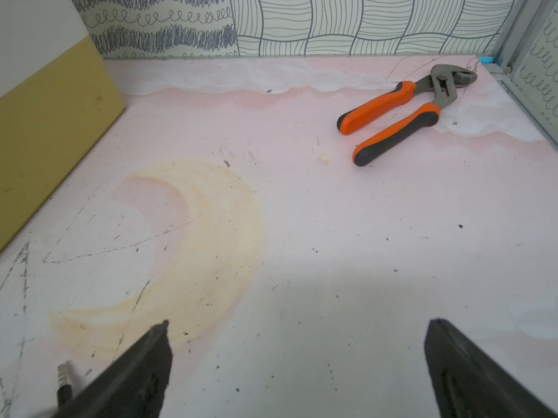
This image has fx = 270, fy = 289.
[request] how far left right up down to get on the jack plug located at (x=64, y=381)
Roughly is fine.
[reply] Left 5 inches; down 3 inches.
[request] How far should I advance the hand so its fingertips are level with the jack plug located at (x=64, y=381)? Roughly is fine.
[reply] 1 inch.
